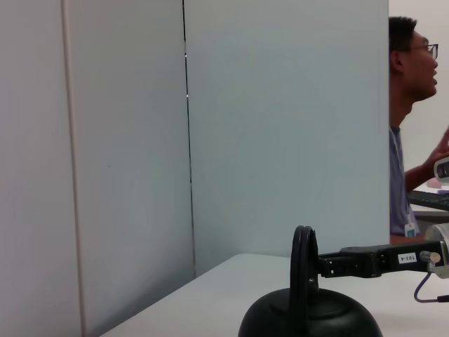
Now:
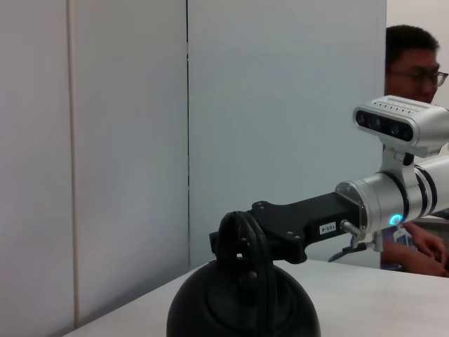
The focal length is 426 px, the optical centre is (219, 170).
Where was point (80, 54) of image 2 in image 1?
[77, 57]
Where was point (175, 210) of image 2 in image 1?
[179, 213]
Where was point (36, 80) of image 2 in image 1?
[33, 86]
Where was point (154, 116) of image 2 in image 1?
[155, 118]
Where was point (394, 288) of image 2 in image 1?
[408, 286]
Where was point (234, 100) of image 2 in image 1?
[236, 98]
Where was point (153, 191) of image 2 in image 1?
[156, 195]
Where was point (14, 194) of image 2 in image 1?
[15, 207]
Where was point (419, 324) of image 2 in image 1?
[438, 324]
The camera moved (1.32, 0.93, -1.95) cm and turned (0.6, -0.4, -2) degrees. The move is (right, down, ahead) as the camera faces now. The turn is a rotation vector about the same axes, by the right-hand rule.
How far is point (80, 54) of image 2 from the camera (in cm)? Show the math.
Match in image 1: (77, 57)
Lens distortion: small
With the camera's turn undone = (77, 57) rotated by (-0.6, 0.4, 2) degrees = (85, 57)
Parallax in x = 85 - 80 = 5 px, too small to triangulate
Depth by eye ~ 56.5 cm
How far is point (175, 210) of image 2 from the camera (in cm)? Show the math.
Match in image 1: (179, 213)
Lens distortion: small
With the camera's turn undone = (179, 213) rotated by (-0.6, 0.4, 2) degrees = (180, 216)
Parallax in y = 216 - 210 = 6 px, too small to triangulate
Depth by eye ~ 85.3 cm
